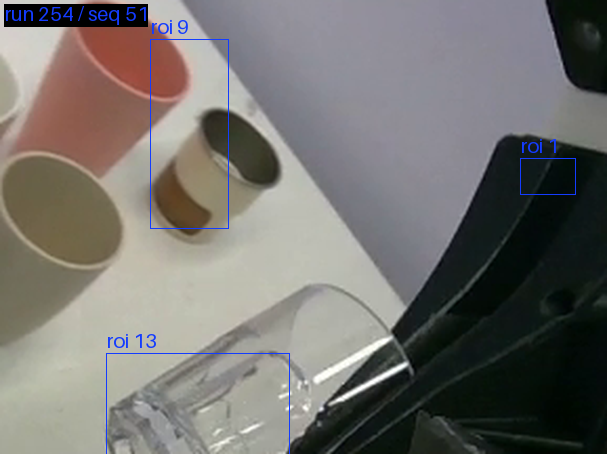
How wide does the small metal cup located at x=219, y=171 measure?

about 0.069 m

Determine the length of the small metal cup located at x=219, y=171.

about 0.104 m

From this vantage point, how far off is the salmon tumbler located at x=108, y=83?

about 0.496 m

